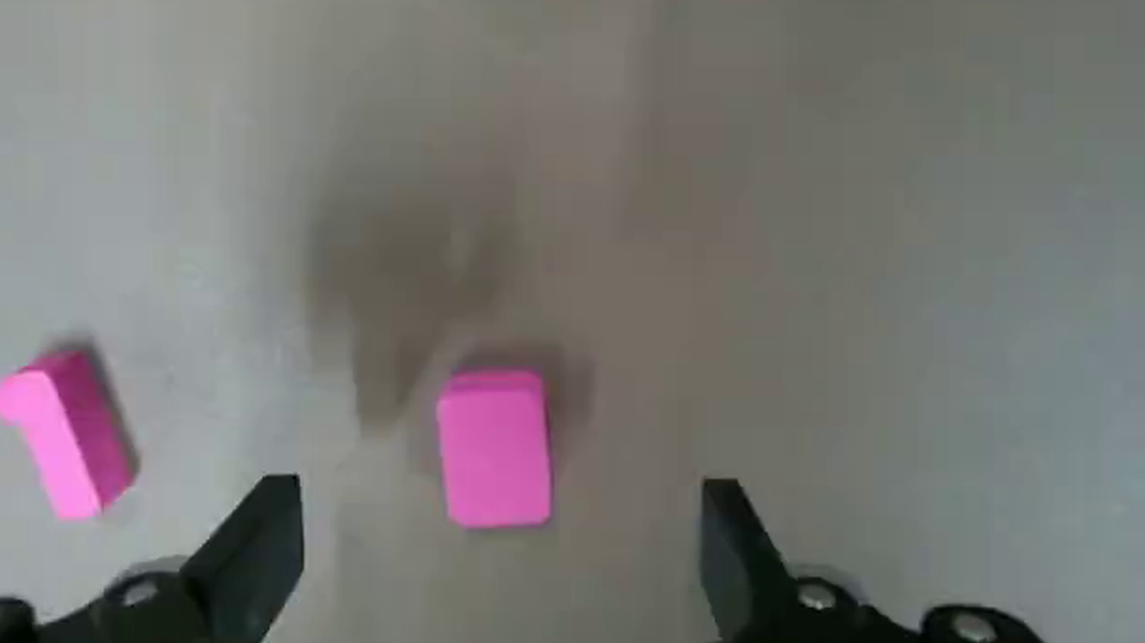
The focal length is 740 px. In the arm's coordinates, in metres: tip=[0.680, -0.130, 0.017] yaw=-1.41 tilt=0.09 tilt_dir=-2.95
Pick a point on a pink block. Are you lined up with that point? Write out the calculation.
Pink block: at (53, 396)
Where the gripper would land: (508, 474)
Offset right in the picture ≈ -0.102 m
Offset up in the picture ≈ 0.018 m
Picture right, in the arm's axes = (cos(yaw), sin(yaw)) = (cos(-1.41), sin(-1.41)) = (0.160, -0.987)
Picture up, in the arm's axes = (-sin(yaw), cos(yaw)) = (0.987, 0.160)
Move = offset right × picture right + offset up × picture up = -0.102 × (0.160, -0.987) + 0.018 × (0.987, 0.160) = (0.001, 0.104) m
Target = tip + move = (0.680, -0.130) + (0.001, 0.104) = (0.681, -0.026) m
Length of the move = √(0.001² + 0.104²) = 0.104 m
Lined up (within 0.02 m)? 0.104 ≥ 0.02, so no
